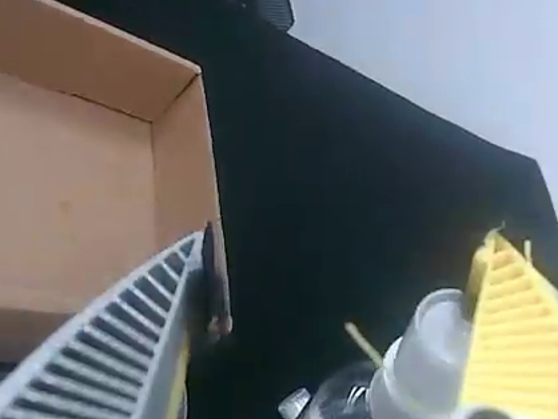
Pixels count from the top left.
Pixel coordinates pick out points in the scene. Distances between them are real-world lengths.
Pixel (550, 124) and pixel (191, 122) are 57.2 centimetres apart.
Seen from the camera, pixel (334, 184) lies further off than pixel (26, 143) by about 16.6 centimetres.
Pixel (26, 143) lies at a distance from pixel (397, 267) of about 28.4 centimetres.
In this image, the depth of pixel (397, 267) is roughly 47.1 centimetres.
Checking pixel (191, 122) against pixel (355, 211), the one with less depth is pixel (191, 122).
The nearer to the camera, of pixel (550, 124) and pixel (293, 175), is pixel (293, 175).
